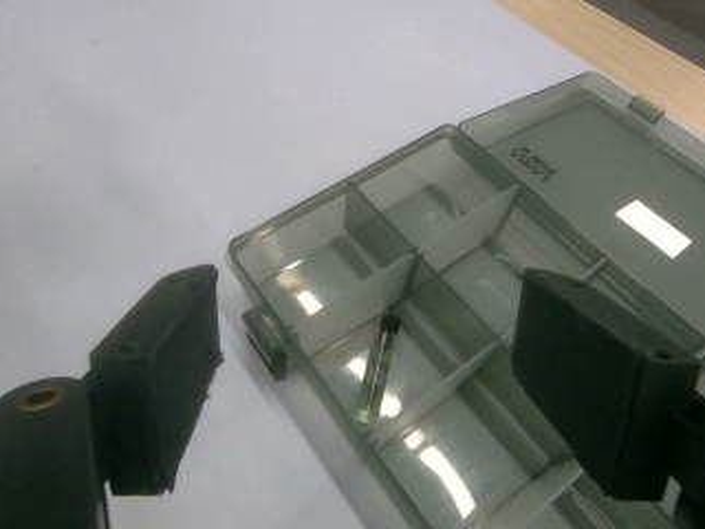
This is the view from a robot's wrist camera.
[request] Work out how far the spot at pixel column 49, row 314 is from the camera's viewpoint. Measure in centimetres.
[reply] 21.9
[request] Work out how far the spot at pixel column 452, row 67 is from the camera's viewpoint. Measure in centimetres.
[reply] 33.0
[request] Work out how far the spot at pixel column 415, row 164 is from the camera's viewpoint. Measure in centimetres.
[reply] 24.9
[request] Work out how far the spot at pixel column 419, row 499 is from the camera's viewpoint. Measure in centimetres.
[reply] 19.1
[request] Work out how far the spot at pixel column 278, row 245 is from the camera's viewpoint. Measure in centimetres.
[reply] 22.1
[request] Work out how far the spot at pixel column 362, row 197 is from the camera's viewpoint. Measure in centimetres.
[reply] 21.6
